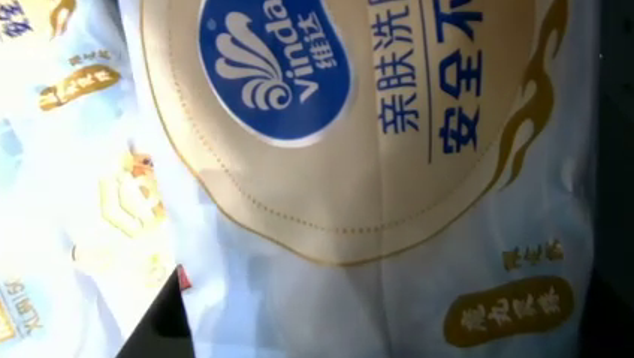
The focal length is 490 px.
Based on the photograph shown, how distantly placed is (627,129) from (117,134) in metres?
0.24

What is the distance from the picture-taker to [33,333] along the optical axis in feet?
0.36

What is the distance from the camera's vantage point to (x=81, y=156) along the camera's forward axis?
0.396 feet

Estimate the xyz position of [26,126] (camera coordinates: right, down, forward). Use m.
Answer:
(-0.071, -0.013, 0.122)

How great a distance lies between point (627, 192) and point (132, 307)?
0.24 meters

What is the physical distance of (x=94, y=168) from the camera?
0.12 meters

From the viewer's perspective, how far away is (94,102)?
0.13m

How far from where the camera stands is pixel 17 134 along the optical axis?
0.12 m

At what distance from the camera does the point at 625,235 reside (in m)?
0.23

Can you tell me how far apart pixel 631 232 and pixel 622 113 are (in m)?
0.06

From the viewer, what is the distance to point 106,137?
0.407ft

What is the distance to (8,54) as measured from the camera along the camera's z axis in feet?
0.42

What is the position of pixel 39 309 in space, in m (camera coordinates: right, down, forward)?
(-0.063, 0.030, 0.112)

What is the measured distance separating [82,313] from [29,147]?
4.3 cm

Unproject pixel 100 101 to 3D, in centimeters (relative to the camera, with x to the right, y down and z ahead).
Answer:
(-5.5, -2.0, 12.8)

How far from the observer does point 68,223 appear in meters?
0.12
